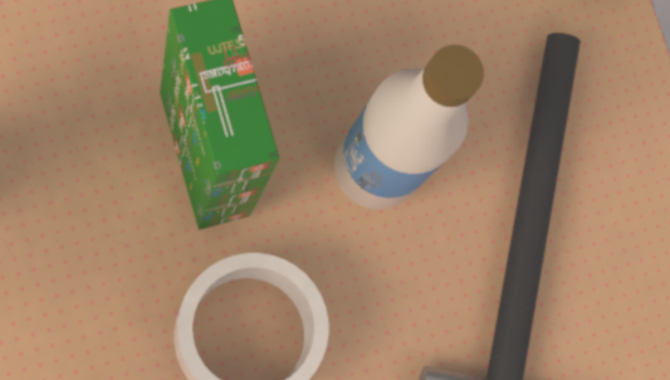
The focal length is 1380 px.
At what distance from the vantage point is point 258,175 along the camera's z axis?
79.1 centimetres

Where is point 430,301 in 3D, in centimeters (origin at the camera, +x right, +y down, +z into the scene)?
(6.5, 7.6, 93.6)

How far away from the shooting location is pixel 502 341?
3.002ft

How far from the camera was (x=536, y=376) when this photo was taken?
3.073 ft

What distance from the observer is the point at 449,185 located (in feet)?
3.132

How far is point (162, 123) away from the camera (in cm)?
93.3

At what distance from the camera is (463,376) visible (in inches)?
35.73

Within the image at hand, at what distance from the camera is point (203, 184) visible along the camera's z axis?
829 millimetres

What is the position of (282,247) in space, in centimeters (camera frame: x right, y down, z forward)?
(-3.5, 3.8, 92.8)

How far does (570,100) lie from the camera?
0.960m

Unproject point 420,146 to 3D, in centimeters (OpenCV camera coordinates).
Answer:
(4.9, -2.5, 79.3)

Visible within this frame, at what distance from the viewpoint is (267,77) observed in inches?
37.42
